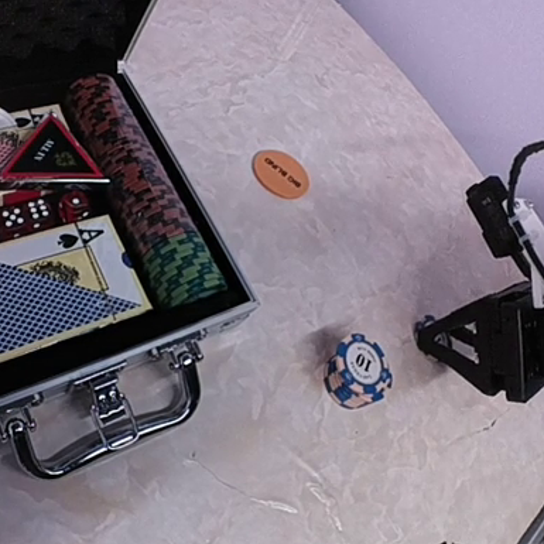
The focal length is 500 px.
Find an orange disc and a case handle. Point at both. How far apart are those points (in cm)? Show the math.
Orange disc: at (279, 173), depth ≈ 38.0 cm
Case handle: at (122, 428), depth ≈ 24.7 cm
Difference in the image plane ≈ 20.2 cm
Depth difference = 38.0 - 24.7 = 13.3 cm
Straight-line distance = √(difference in the image plane² + depth difference²) = √(20.2² + 13.3²) = 24.2 cm
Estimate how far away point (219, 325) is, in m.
0.280
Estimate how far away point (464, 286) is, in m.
0.422
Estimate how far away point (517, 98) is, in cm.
50.3
